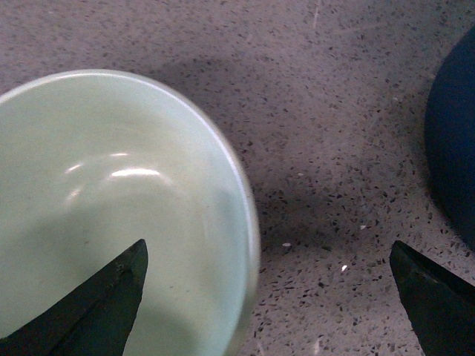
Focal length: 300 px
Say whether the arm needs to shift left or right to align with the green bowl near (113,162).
Left.

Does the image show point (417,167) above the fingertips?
Yes.

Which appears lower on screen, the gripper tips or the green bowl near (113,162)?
The gripper tips.

